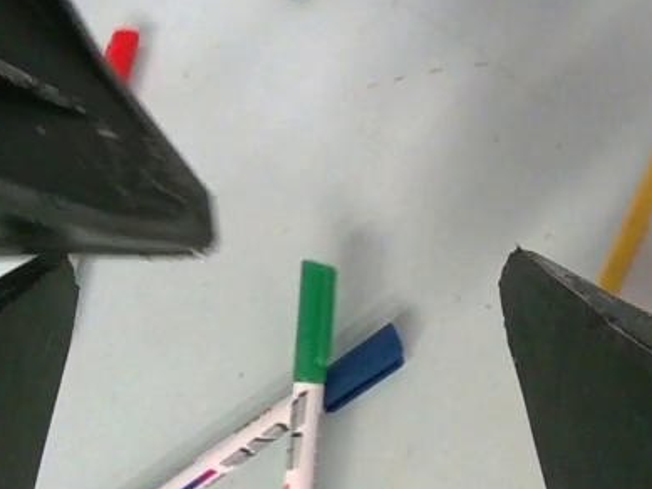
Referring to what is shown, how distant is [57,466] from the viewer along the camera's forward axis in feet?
0.84

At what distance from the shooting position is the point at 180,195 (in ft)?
0.45

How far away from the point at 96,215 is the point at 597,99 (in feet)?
0.75

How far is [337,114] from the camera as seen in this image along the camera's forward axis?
29.2cm

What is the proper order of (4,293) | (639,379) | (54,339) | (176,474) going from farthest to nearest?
(176,474)
(54,339)
(4,293)
(639,379)

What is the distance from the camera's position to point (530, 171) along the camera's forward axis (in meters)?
0.28

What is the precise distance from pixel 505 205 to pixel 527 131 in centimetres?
3.3

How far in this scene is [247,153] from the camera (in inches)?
11.37

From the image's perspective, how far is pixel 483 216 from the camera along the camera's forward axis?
27.5 centimetres

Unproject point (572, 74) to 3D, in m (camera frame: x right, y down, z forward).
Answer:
(0.100, -0.069, 0.292)

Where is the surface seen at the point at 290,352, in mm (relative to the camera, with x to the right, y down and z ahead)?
(-13, 38, 263)

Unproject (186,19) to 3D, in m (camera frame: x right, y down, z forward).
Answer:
(-0.062, -0.100, 0.311)

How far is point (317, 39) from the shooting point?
30.4 centimetres

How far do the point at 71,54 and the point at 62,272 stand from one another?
0.04m

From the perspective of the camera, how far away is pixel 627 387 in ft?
0.32

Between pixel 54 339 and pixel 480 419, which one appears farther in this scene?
pixel 480 419

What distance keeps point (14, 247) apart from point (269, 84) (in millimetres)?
193

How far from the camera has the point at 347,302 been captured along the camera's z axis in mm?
268

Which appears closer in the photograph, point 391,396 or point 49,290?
point 49,290

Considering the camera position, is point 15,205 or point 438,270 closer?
point 15,205

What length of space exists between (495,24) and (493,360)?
141mm

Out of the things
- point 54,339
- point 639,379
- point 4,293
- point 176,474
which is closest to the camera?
point 639,379

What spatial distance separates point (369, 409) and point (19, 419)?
0.15 meters
